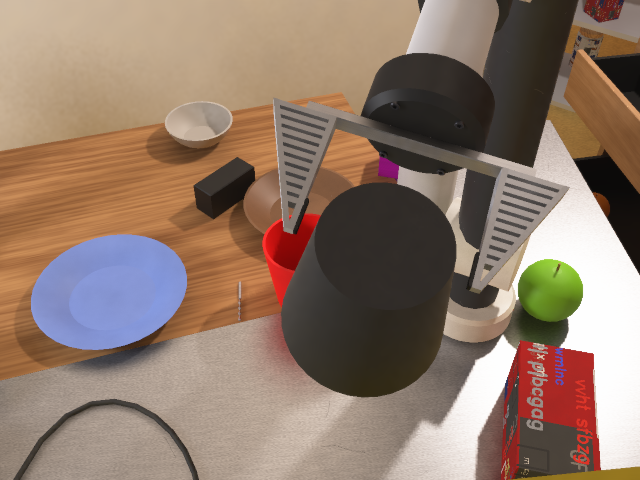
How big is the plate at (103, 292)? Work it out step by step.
Real size ~ 16.5 cm
Edge pixels: (32, 313), (185, 270)
Apparent size = sqrt((185 - 32)**2 + (313 - 270)**2) = 159 px
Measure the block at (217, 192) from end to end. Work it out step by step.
Real size ~ 8.6 cm
Edge pixels: (197, 206), (254, 168)
Apparent size = sqrt((254 - 197)**2 + (206 - 168)**2) = 69 px
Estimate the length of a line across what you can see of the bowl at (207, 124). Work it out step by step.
Real size ~ 9.0 cm
Edge pixels: (165, 124), (231, 124)
Apparent size = 231 - 165 = 66 px
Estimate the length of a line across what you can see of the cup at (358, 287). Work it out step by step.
Real size ~ 7.3 cm
Edge pixels: (293, 276), (448, 302)
Apparent size = sqrt((448 - 293)**2 + (302 - 276)**2) = 157 px
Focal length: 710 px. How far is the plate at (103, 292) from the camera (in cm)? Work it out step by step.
Distance from the camera = focal length * real size / apparent size = 710 * 16.5 / 159 = 73.7 cm
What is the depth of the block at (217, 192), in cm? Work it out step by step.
Distance from the camera = focal length * real size / apparent size = 710 * 8.6 / 69 = 88.5 cm
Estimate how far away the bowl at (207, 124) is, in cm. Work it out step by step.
Distance from the camera = focal length * real size / apparent size = 710 * 9.0 / 66 = 96.8 cm
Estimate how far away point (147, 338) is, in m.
0.75
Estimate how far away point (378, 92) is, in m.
0.37
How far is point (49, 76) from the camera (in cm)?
128.9
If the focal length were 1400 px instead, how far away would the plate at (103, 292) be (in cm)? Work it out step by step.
Distance from the camera = focal length * real size / apparent size = 1400 * 16.5 / 159 = 145.3 cm
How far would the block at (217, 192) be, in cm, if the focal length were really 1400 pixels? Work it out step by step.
Distance from the camera = focal length * real size / apparent size = 1400 * 8.6 / 69 = 174.5 cm
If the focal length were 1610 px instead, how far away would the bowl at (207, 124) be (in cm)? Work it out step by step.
Distance from the camera = focal length * real size / apparent size = 1610 * 9.0 / 66 = 219.5 cm
